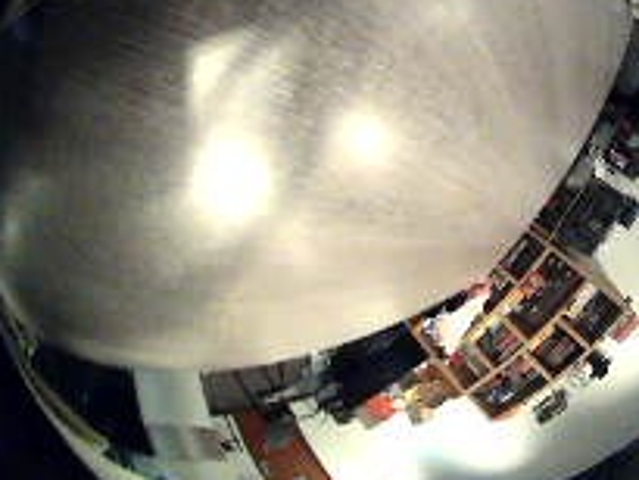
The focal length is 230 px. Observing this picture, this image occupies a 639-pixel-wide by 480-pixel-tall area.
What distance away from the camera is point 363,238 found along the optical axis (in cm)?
14.6

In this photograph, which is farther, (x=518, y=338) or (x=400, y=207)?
(x=518, y=338)

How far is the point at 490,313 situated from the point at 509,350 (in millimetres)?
382

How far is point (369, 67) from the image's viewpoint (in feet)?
0.23

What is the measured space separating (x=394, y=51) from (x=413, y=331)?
2467 mm

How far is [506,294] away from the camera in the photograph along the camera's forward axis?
4.907 ft

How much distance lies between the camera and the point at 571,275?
1.13 metres

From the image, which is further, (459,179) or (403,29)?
(459,179)

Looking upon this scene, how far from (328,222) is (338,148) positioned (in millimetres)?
43

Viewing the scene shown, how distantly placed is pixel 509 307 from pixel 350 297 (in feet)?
6.49

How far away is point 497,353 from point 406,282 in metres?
2.17

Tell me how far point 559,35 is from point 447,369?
2437mm

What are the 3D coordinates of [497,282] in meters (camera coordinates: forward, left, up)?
(1.575, -1.379, -0.434)

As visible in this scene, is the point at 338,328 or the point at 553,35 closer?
the point at 553,35

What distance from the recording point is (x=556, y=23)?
2.29 inches

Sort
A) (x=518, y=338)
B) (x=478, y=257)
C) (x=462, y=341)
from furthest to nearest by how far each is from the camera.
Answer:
(x=462, y=341) > (x=518, y=338) > (x=478, y=257)

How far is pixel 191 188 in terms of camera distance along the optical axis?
87 millimetres

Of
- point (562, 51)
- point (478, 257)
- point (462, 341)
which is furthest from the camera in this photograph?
point (462, 341)

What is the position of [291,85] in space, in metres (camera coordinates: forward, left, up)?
(0.070, 0.012, 0.051)

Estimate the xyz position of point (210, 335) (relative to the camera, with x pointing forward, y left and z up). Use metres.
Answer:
(0.164, 0.078, -0.068)

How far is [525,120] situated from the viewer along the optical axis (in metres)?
0.12

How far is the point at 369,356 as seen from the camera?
2335 millimetres

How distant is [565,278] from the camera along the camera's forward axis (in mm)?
1172
